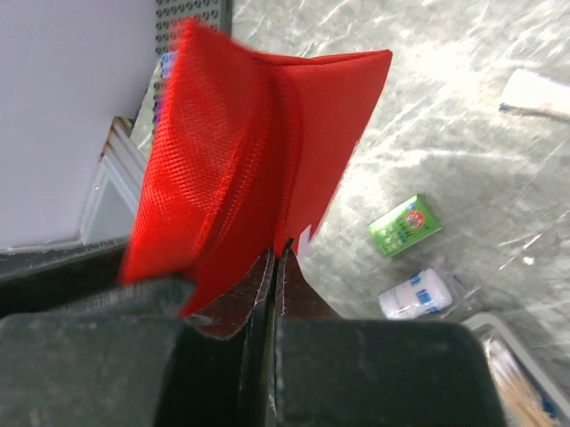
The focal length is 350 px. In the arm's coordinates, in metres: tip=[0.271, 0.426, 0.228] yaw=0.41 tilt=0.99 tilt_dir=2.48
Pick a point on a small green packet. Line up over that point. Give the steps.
Small green packet: pixel (411, 221)
Spot straight below the gripper: (416, 223)
Error right in the image ≈ -0.005 m
Error up in the image ≈ 0.002 m
Image right, in the arm's axes = (cos(yaw), sin(yaw)) = (cos(0.41), sin(0.41)) = (0.917, 0.399)
Image up, in the arm's axes = (-sin(yaw), cos(yaw)) = (-0.399, 0.917)
Move = error right · image right + error up · image up = -0.005 · (0.917, 0.399) + 0.002 · (-0.399, 0.917) = (-0.005, 0.000) m
Target = tip + move = (0.271, 0.426) + (-0.005, 0.000) = (0.266, 0.426) m
Length of the move = √((-0.005)² + 0.000²) = 0.005 m
Lined up to begin with (within 0.02 m)? 0.005 < 0.02, so yes
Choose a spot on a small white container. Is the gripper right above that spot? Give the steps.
Small white container: pixel (424, 294)
Spot straight below the gripper: (416, 223)
Error right in the image ≈ 0.012 m
Error up in the image ≈ -0.056 m
Image right, in the arm's axes = (cos(yaw), sin(yaw)) = (cos(0.41), sin(0.41)) = (0.917, 0.399)
Image up, in the arm's axes = (-sin(yaw), cos(yaw)) = (-0.399, 0.917)
Move = error right · image right + error up · image up = 0.012 · (0.917, 0.399) + (-0.056) · (-0.399, 0.917) = (0.033, -0.047) m
Target = tip + move = (0.271, 0.426) + (0.033, -0.047) = (0.304, 0.379) m
Length of the move = √(0.033² + (-0.047)²) = 0.057 m
Lined up (within 0.02 m)? 0.057 ≥ 0.02, so no
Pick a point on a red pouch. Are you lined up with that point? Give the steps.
Red pouch: pixel (260, 131)
Spot straight below the gripper: (416, 223)
Error right in the image ≈ 0.014 m (measured parallel to the ground, though from here the point appears left of the landing spot)
Error up in the image ≈ 0.047 m
Image right, in the arm's axes = (cos(yaw), sin(yaw)) = (cos(0.41), sin(0.41)) = (0.917, 0.399)
Image up, in the arm's axes = (-sin(yaw), cos(yaw)) = (-0.399, 0.917)
Move = error right · image right + error up · image up = 0.014 · (0.917, 0.399) + 0.047 · (-0.399, 0.917) = (-0.006, 0.049) m
Target = tip + move = (0.271, 0.426) + (-0.006, 0.049) = (0.265, 0.475) m
Length of the move = √((-0.006)² + 0.049²) = 0.049 m
Lined up (within 0.02 m)? 0.049 ≥ 0.02, so no
